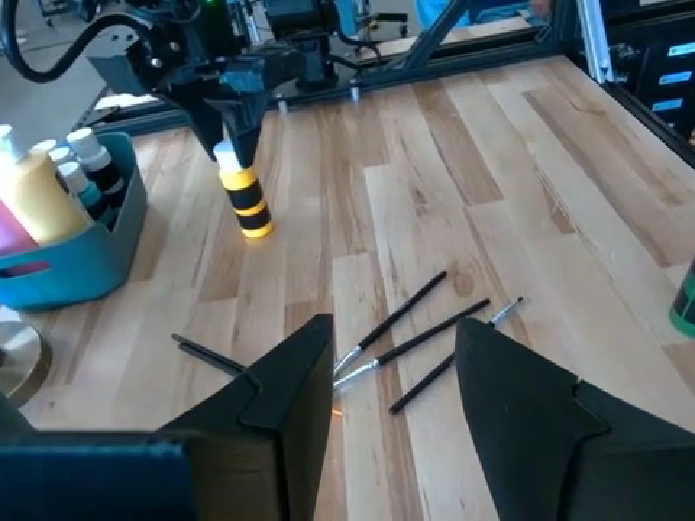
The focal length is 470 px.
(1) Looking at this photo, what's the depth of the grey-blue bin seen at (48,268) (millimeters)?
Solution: 413
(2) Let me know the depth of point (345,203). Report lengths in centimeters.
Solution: 50.1
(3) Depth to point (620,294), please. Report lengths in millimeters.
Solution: 354
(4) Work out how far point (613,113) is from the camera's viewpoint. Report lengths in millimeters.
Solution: 536
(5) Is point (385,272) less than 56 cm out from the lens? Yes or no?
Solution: Yes.
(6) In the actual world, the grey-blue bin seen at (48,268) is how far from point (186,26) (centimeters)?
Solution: 24.1
